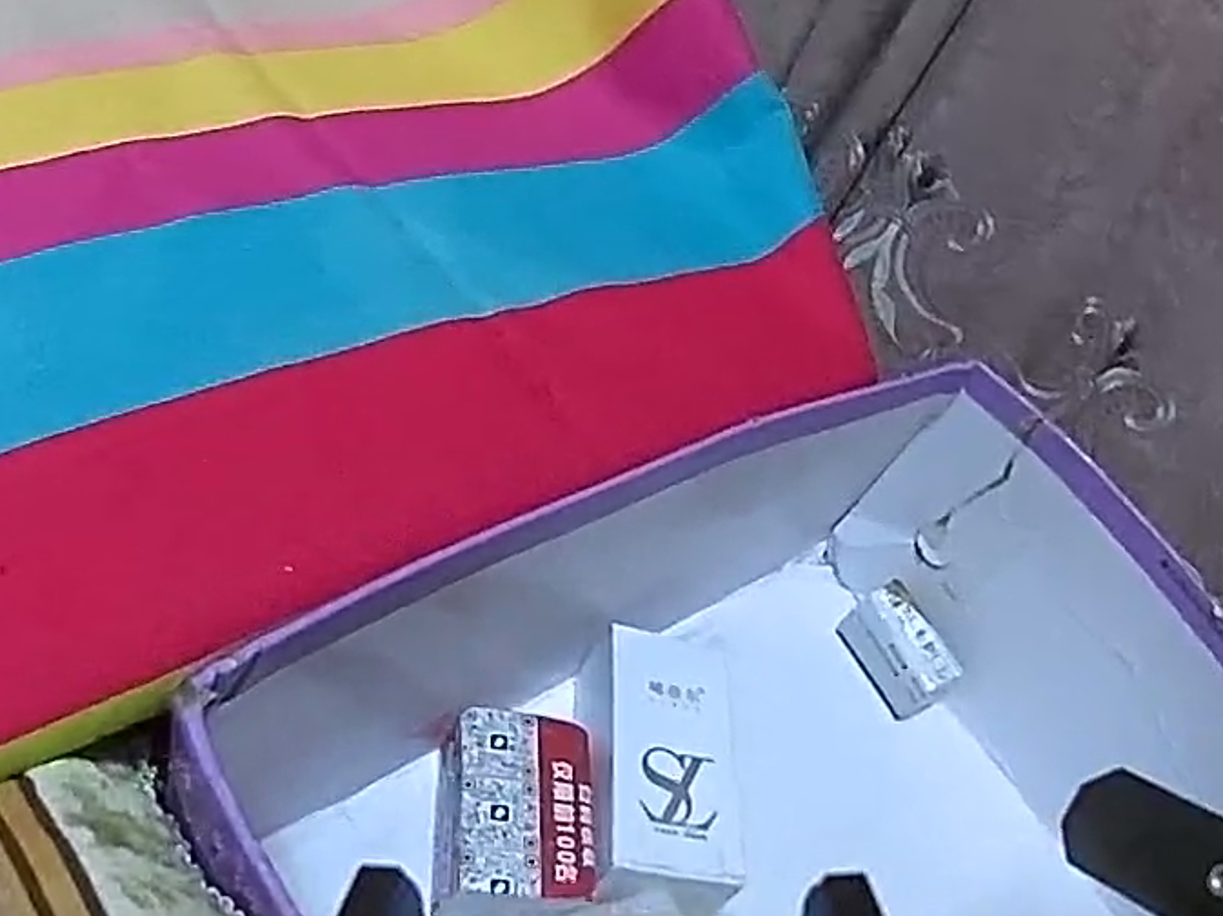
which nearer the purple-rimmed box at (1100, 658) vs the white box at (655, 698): the white box
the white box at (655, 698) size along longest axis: 8.7 centimeters
